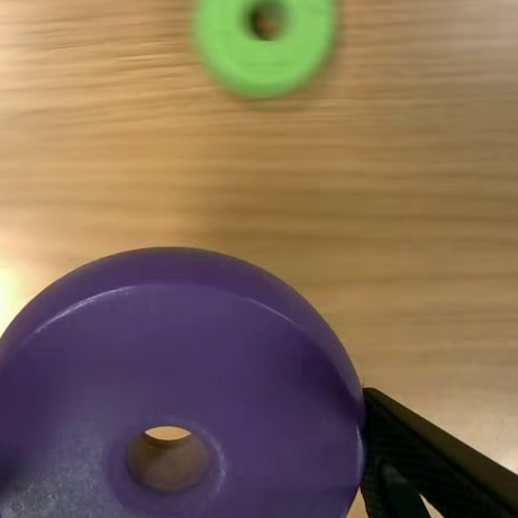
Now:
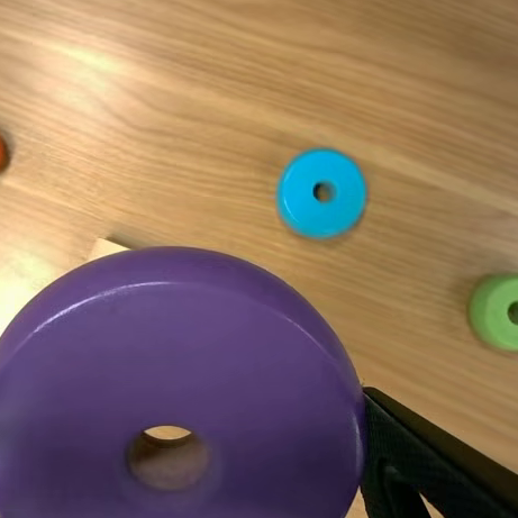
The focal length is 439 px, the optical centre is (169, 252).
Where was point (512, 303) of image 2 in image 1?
[247, 8]
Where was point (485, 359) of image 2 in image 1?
[256, 128]
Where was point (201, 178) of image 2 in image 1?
out of view
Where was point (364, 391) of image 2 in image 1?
on the gripper
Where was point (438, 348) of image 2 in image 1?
[172, 144]
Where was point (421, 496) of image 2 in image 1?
on the gripper
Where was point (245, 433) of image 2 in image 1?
moved
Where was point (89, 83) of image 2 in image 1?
out of view
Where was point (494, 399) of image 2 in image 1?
[294, 188]
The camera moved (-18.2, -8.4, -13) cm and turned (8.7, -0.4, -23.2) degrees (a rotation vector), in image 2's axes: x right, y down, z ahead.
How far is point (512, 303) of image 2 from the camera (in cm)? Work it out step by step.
Match in image 1: (247, 8)
Lens distortion: too large to triangulate
Estimated depth ≈ 30.3 cm
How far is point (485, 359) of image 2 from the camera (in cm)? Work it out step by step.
Match in image 1: (256, 128)
Lens distortion: too large to triangulate
Estimated depth ≈ 31.5 cm
